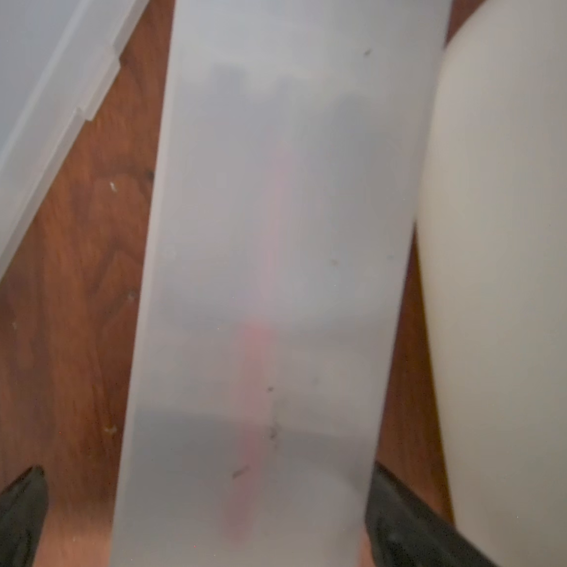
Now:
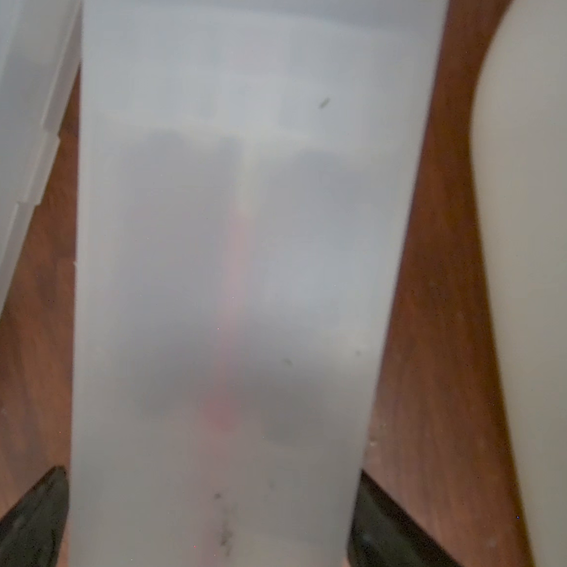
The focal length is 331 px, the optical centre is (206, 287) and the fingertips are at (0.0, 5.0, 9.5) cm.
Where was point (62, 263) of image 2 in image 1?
[99, 183]
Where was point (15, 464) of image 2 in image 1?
[18, 382]
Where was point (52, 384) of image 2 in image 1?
[71, 301]
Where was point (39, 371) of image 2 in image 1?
[59, 286]
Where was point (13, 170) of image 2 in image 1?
[76, 79]
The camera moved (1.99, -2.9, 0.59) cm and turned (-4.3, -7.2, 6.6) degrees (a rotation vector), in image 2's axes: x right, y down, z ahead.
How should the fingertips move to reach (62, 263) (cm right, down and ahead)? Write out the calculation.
In image 1: (99, 183)
Lens distortion: small
With the camera's turn undone = (99, 183) rotated by (4.3, 7.2, -6.6) degrees = (129, 170)
Disparity in y = 170 - 263 = -93 px
Pixels from centre = 170 - 287 = -117 px
Depth = (focal length * move down - pixels from centre * move ahead) / disparity = (331 * (-2.9) - (-117) * 0.59) / (-93) = (-959.9 - (-69.03)) / (-93) = -890.87 / (-93) = 9.6 cm
Right of the camera = (x - centre x) * depth / focal length = (62 - 206) * 9.6 / 331 = -4.2 cm
Down from the camera = (y - centre y) * depth / focal length = (263 - 287) * 9.6 / 331 = -0.7 cm
From the fingertips = (right, down, depth) - fingertips = (-4.2, -0.7, 9.6) - (0.0, 5.0, 9.5) = (-4.2, -5.7, 0.1) cm
Between the fingers? no
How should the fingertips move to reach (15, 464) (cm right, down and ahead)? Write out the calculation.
In image 1: (18, 382)
Lens distortion: small
With the camera's turn undone = (18, 382) rotated by (4.3, 7.2, -6.6) degrees = (82, 368)
Disparity in y = 368 - 464 = -96 px
Pixels from centre = 368 - 287 = 81 px
Depth = (focal length * move down - pixels from centre * move ahead) / disparity = (331 * (-2.9) - 81 * 0.59) / (-96) = (-959.9 - 47.79) / (-96) = -1007.69 / (-96) = 10.5 cm
Right of the camera: about -6.1 cm
Down from the camera: about 5.2 cm
From the fingertips = (right, down, depth) - fingertips = (-6.1, 5.2, 10.5) - (0.0, 5.0, 9.5) = (-6.1, 0.2, 1.0) cm
Between the fingers? no
